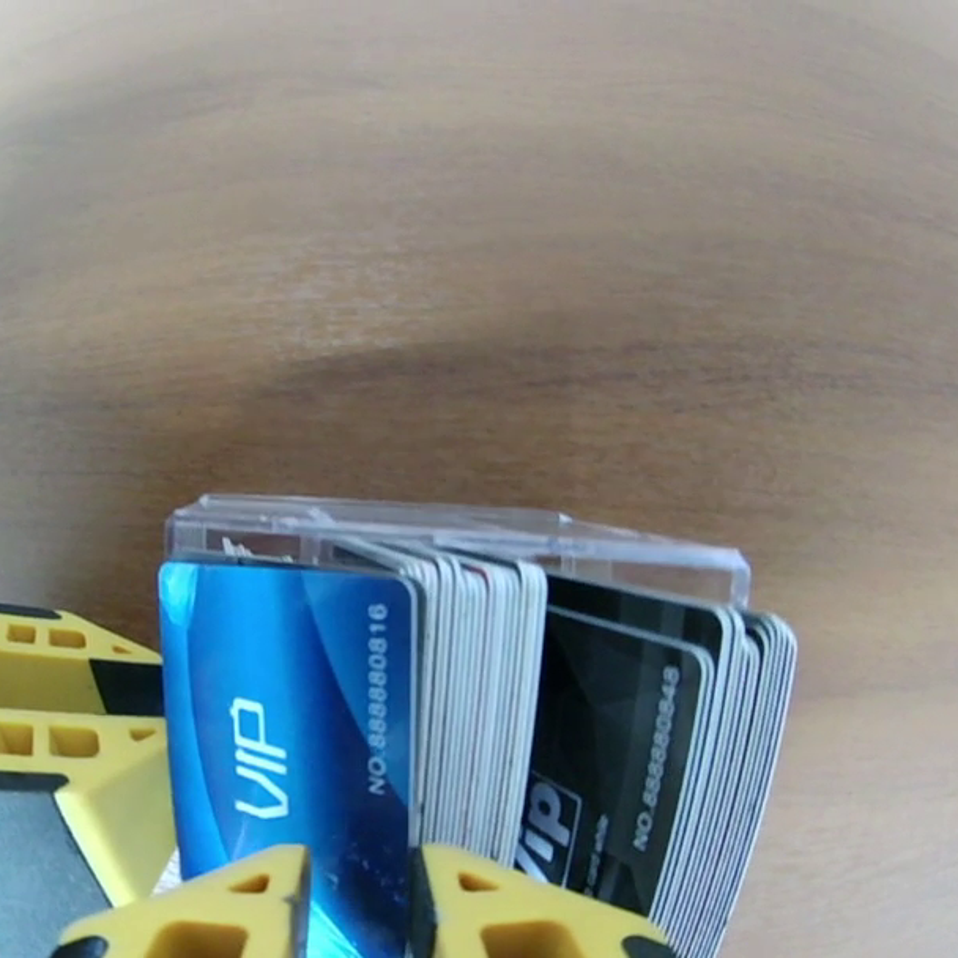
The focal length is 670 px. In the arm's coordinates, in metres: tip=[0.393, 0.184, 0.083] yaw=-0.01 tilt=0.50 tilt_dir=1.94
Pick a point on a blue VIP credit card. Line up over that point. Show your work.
Blue VIP credit card: at (287, 660)
Where the gripper would land: (400, 847)
Offset right in the image ≈ -0.015 m
Offset up in the image ≈ 0.029 m
Image right, in the arm's axes = (cos(yaw), sin(yaw)) = (cos(-0.01), sin(-0.01)) = (1.000, -0.010)
Image up, in the arm's axes = (-sin(yaw), cos(yaw)) = (0.010, 1.000)
Move = offset right · image right + offset up · image up = -0.015 · (1.000, -0.010) + 0.029 · (0.010, 1.000) = (-0.015, 0.029) m
Goal = tip + move = (0.393, 0.184) + (-0.015, 0.029) = (0.378, 0.213) m
Length of the move = √((-0.015)² + 0.029²) = 0.033 m
Lined up already (within 0.02 m)? 0.033 ≥ 0.02, so no
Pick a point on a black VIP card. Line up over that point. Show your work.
Black VIP card: at (621, 712)
Where the gripper would land: (400, 847)
Offset right in the image ≈ 0.032 m
Offset up in the image ≈ 0.019 m
Image right, in the arm's axes = (cos(yaw), sin(yaw)) = (cos(-0.01), sin(-0.01)) = (1.000, -0.010)
Image up, in the arm's axes = (-sin(yaw), cos(yaw)) = (0.010, 1.000)
Move = offset right · image right + offset up · image up = 0.032 · (1.000, -0.010) + 0.019 · (0.010, 1.000) = (0.032, 0.019) m
Goal = tip + move = (0.393, 0.184) + (0.032, 0.019) = (0.425, 0.203) m
Length of the move = √(0.032² + 0.019²) = 0.037 m
Lined up already (within 0.02 m)? 0.037 ≥ 0.02, so no
